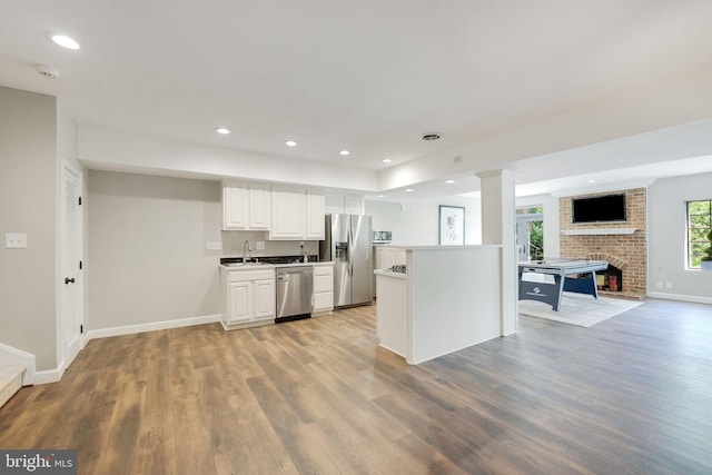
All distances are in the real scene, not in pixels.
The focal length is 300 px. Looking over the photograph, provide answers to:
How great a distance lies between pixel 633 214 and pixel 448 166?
17.4 ft

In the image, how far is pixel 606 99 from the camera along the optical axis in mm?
2738

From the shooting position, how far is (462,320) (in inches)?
140

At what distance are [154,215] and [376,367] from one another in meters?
3.72

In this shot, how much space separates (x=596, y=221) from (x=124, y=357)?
9233mm

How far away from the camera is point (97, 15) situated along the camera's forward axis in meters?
1.74

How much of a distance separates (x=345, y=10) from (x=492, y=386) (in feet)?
9.92

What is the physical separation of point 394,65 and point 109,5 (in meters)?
1.76

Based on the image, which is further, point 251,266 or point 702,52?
point 251,266

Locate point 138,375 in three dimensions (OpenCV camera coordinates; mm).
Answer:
(-2071, 1313, 2836)

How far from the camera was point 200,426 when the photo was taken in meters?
2.06

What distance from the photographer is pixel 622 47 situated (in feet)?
6.62

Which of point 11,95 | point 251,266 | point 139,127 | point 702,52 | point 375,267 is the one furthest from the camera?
point 375,267

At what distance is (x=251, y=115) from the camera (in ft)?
10.3

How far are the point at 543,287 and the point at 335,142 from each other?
4498 millimetres

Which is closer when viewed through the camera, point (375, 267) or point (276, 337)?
point (276, 337)

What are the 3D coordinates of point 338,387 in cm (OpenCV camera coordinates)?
(-15, 131, 260)

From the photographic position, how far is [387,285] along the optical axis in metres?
3.54

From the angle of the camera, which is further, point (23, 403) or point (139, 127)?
point (139, 127)

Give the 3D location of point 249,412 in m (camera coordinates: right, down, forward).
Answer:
(-0.80, 1.31, 2.24)

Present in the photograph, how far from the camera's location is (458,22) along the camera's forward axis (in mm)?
1803

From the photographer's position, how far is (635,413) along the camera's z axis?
2188mm

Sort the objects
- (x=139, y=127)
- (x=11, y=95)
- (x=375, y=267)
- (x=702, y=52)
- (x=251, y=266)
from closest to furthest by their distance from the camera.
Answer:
1. (x=702, y=52)
2. (x=11, y=95)
3. (x=139, y=127)
4. (x=251, y=266)
5. (x=375, y=267)
